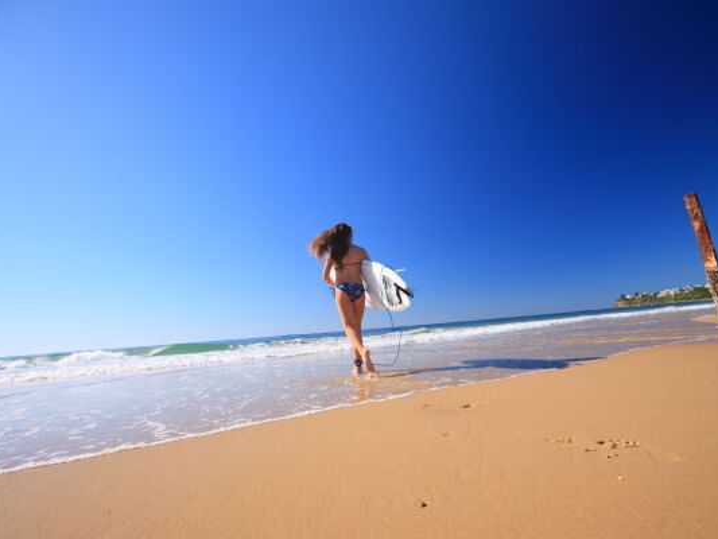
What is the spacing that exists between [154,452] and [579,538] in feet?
7.97

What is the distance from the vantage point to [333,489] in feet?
4.89

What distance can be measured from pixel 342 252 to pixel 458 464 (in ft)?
12.6

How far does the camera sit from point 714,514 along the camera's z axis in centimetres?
98

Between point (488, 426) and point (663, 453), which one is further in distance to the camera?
point (488, 426)

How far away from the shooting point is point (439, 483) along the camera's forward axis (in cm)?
141

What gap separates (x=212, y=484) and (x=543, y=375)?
125 inches

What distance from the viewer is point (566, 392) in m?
2.62

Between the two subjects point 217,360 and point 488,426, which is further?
point 217,360

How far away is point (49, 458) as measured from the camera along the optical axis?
248 centimetres

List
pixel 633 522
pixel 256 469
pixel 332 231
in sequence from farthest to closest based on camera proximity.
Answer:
pixel 332 231 → pixel 256 469 → pixel 633 522

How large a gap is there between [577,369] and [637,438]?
2.26m

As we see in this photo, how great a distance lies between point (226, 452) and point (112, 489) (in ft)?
1.79

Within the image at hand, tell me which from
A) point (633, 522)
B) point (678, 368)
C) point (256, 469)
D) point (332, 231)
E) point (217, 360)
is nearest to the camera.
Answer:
point (633, 522)

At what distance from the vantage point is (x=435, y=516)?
1179mm

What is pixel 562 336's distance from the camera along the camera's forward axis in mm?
8736

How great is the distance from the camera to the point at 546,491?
1243 mm

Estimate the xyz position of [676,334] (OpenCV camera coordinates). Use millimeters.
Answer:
(6261, 1305, 6366)

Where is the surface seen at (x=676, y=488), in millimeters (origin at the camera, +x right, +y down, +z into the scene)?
(1128, 778, 1145)

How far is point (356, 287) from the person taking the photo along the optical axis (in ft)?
17.1

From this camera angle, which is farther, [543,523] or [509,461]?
[509,461]

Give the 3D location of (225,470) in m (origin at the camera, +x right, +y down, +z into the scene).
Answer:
(-0.69, 1.06, 1.86)

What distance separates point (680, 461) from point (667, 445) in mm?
189
